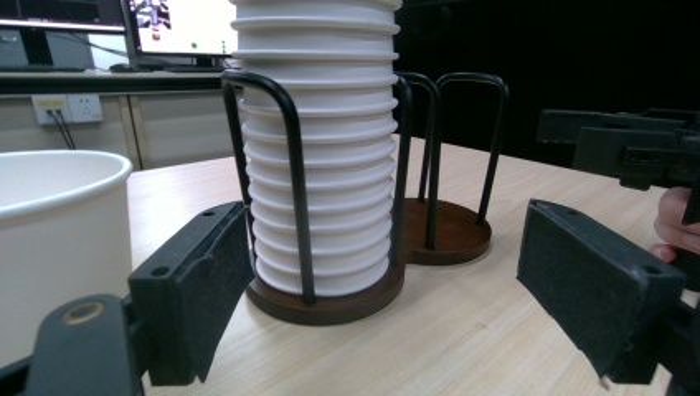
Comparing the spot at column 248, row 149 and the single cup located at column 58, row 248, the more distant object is the spot at column 248, row 149.
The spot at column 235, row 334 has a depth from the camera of 19 cm.
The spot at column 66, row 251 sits 12 cm from the camera.
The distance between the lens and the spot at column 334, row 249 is 19 cm.
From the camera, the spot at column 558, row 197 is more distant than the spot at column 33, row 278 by 27 cm.
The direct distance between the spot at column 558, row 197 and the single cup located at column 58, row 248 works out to 43 cm.
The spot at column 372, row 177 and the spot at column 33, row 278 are 14 cm apart.
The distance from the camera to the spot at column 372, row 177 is 19 cm.
